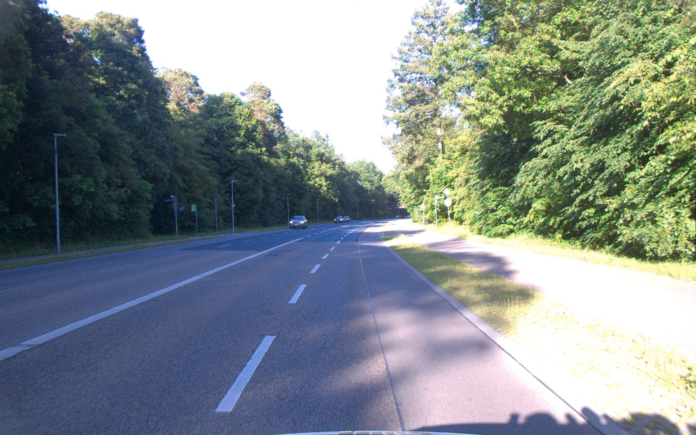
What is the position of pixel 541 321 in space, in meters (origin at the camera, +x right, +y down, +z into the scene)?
(2.79, 1.53, 8.72)

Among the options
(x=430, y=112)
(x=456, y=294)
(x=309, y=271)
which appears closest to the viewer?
(x=456, y=294)

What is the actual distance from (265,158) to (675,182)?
6097 cm

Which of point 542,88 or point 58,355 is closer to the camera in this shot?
point 58,355

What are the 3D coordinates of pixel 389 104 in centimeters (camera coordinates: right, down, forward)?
(446, -1279, 7196)

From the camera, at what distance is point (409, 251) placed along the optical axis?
88.4 ft

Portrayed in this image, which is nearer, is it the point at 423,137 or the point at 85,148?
the point at 85,148

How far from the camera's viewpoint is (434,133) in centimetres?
7369

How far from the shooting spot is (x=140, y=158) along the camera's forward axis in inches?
1678

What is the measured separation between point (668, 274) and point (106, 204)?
3118cm

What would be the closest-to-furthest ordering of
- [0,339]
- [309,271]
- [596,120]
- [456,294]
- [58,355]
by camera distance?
1. [58,355]
2. [0,339]
3. [456,294]
4. [309,271]
5. [596,120]

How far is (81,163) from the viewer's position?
98.3ft

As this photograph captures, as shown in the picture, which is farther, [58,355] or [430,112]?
[430,112]

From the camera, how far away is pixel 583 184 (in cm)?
2102

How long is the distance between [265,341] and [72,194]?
2568 cm

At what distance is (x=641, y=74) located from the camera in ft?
49.6

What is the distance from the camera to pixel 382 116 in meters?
69.6

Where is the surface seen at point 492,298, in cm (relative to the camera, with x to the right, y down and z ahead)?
(267, 155, 1129)

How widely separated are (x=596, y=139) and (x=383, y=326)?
15046 millimetres

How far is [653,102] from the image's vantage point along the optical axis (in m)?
15.7

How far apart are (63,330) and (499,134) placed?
24983 millimetres

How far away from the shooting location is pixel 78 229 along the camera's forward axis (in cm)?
3290

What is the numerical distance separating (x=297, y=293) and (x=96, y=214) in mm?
27984
